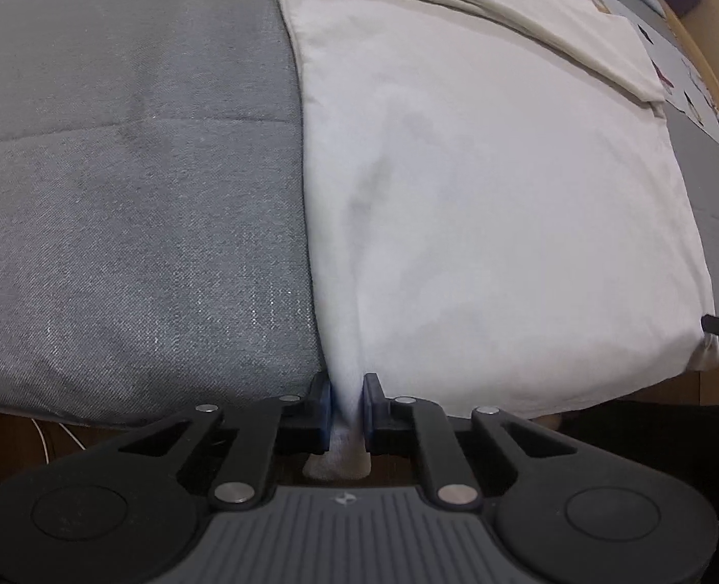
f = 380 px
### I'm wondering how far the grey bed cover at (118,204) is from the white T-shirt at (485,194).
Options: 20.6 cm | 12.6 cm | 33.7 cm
20.6 cm

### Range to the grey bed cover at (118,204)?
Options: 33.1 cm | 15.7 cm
15.7 cm

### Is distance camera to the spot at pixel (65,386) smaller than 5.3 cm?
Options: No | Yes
No

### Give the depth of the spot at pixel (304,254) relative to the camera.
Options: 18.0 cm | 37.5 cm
18.0 cm

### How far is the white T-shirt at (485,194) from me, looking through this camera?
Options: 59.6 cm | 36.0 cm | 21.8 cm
21.8 cm

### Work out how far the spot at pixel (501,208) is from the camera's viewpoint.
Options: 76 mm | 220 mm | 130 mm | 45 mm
220 mm

